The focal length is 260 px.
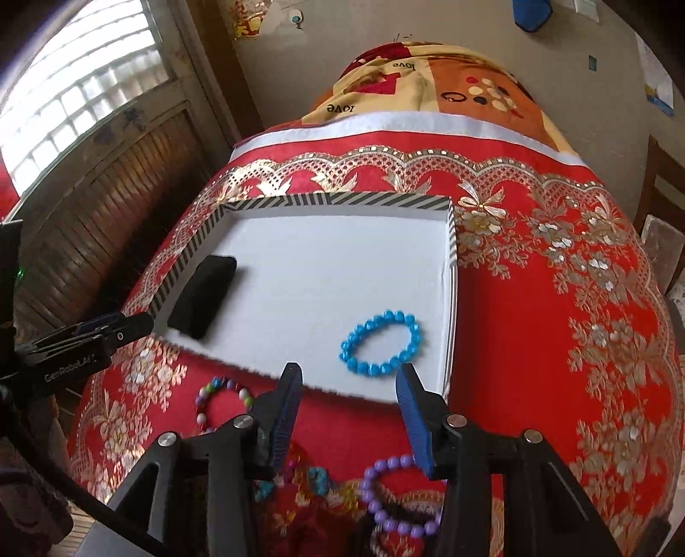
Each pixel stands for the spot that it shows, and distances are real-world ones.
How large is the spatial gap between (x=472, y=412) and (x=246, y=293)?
0.832 feet

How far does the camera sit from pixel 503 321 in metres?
0.21

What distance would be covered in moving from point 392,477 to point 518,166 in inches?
16.55

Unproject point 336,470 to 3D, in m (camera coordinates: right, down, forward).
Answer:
(-0.006, 0.123, 0.168)

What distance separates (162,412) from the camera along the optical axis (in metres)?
0.22

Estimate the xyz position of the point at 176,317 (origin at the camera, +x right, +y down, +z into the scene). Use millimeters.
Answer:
(-184, 15, 247)

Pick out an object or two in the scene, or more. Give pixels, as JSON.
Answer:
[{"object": "blue bead bracelet", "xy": [381, 343]}, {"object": "purple bead bracelet", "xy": [398, 497]}]

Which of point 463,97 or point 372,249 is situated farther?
point 463,97

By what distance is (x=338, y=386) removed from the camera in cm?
20.4

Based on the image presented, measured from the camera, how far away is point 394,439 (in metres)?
0.17

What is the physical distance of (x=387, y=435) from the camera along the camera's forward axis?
0.581 ft

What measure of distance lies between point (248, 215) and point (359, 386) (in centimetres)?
30.0

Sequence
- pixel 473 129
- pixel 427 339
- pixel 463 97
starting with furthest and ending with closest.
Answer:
pixel 463 97 → pixel 473 129 → pixel 427 339

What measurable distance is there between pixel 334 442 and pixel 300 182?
0.36 m

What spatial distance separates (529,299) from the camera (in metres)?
0.21

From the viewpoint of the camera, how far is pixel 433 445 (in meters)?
0.07

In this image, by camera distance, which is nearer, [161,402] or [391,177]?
[161,402]

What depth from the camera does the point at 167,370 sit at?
247mm
